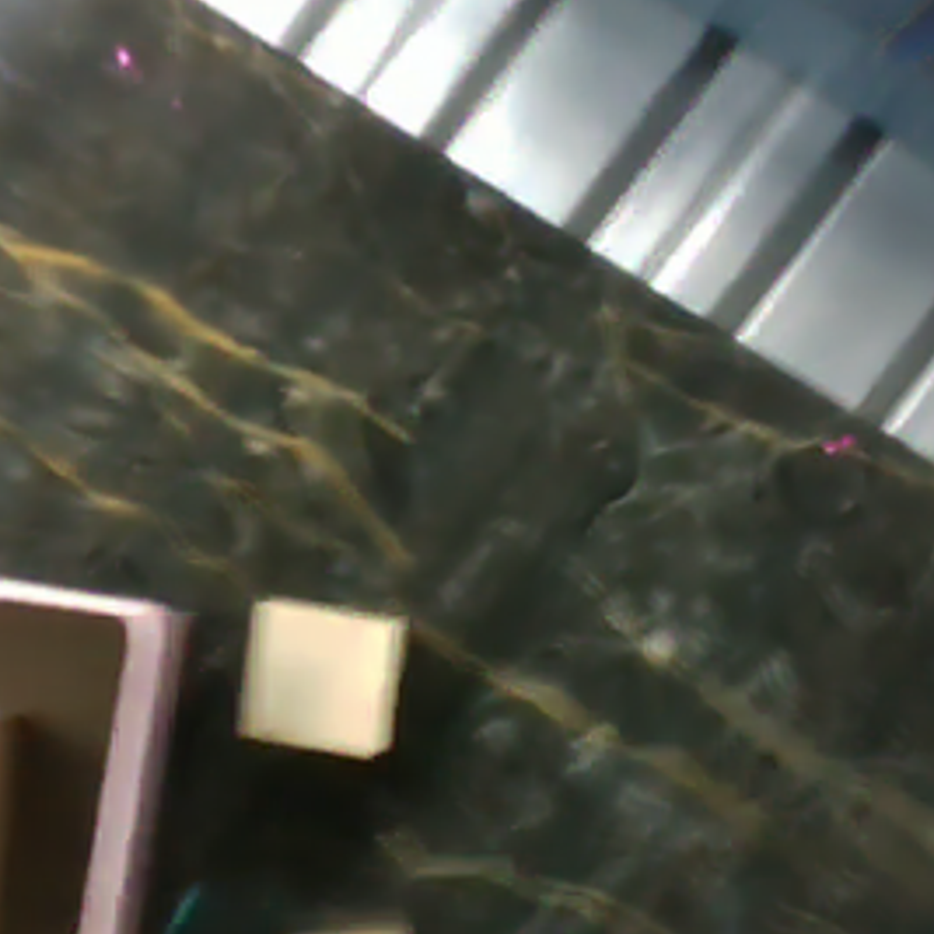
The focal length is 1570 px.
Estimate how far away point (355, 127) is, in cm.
37.4
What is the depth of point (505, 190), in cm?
37.2
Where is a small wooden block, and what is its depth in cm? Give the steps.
Position in the image: (320, 683)
Opposite edges: (245, 668), (398, 690)
Apparent size = √((398 − 245)² + (690 − 668)²) = 155 px
Physical size ≈ 3.3 cm
Distance = focal length × physical size / apparent size = 1570 × 3.3 / 155 = 33.4 cm
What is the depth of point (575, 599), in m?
0.37
